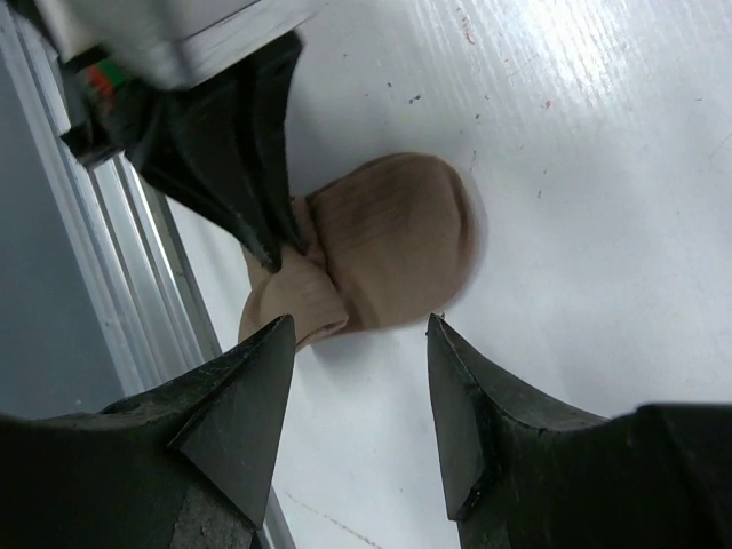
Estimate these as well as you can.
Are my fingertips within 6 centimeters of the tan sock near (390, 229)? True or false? False
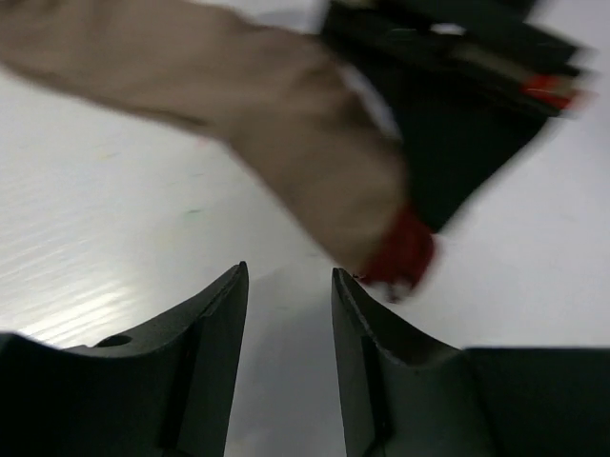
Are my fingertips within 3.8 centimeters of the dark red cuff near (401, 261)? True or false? False
